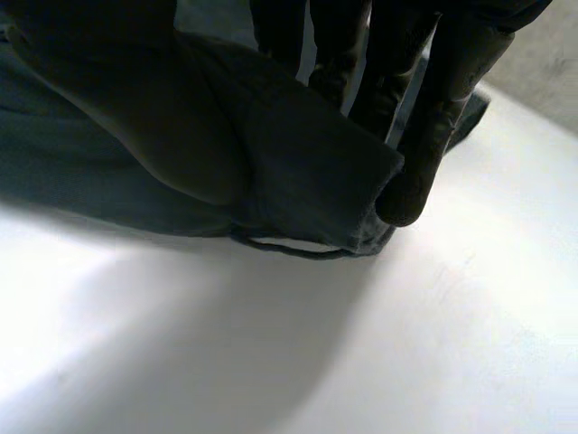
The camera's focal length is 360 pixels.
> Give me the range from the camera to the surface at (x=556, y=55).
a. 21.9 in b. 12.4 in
a.
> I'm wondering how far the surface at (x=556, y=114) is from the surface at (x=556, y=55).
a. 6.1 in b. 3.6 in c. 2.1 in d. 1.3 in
b.
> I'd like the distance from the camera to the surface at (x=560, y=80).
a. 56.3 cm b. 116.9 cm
a.
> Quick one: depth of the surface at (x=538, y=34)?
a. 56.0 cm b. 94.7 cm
a.
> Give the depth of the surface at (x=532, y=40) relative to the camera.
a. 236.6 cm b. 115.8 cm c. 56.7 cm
c.
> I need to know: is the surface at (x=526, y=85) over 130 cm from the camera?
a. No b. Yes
a.
